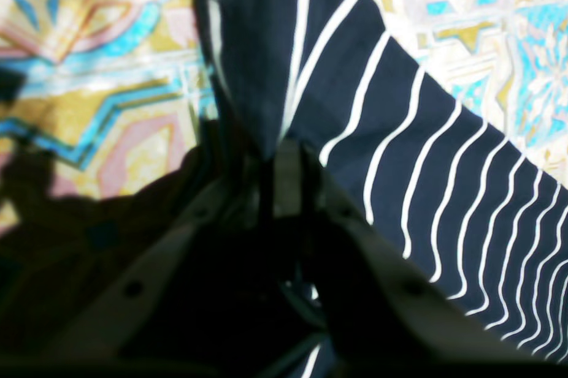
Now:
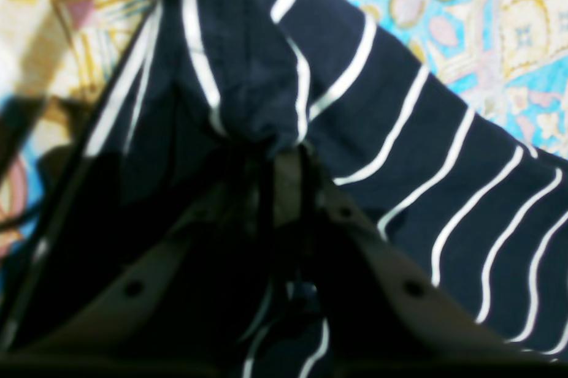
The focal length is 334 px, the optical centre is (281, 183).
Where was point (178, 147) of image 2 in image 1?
moved
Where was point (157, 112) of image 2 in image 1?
moved
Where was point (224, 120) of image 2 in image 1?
moved
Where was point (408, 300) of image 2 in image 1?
on the gripper
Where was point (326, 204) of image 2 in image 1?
on the gripper
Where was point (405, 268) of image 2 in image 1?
on the gripper
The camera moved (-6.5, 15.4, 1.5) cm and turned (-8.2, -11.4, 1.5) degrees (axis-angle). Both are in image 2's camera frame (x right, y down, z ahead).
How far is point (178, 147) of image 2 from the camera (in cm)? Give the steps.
Match in image 1: it moved, so can't triangulate
Depth ≈ 9.5 cm
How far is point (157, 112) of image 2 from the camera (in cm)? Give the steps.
Match in image 1: it moved, so can't triangulate
Depth ≈ 9.1 cm
